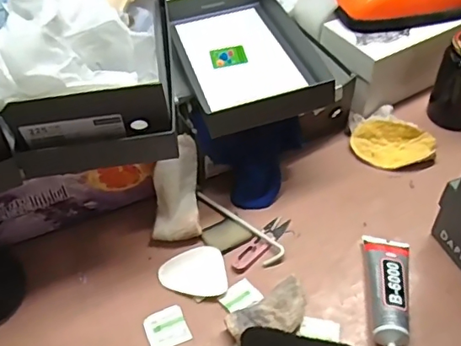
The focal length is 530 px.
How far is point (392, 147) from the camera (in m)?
0.746
